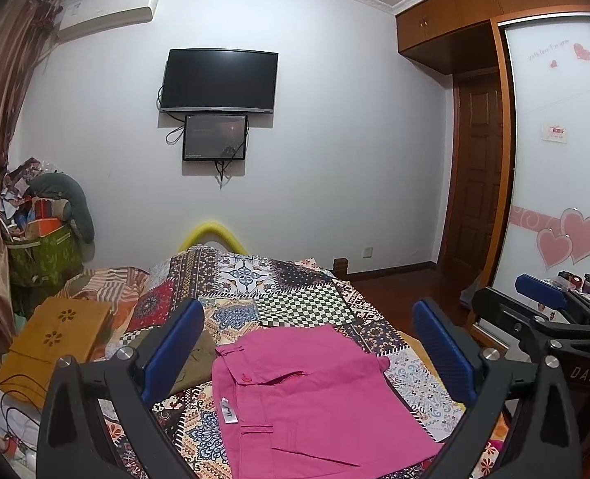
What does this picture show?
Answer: A bedroom seen from between black robot arms, with a pink garment laid out on a patterned bed.
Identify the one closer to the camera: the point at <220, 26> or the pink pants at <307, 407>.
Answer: The pink pants at <307, 407> is in front.
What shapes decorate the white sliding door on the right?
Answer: Pink hearts
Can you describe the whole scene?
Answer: Two black robot arms with blue parts reach in from either side of a bed covered in a patchwork-style spread, where a pink garment lies. Behind the bed is a pale wall with two dark screens mounted one above the other and an air conditioner at the upper left. A pile of belongings sits on the left, while a wooden door and a white sliding door are on the right.
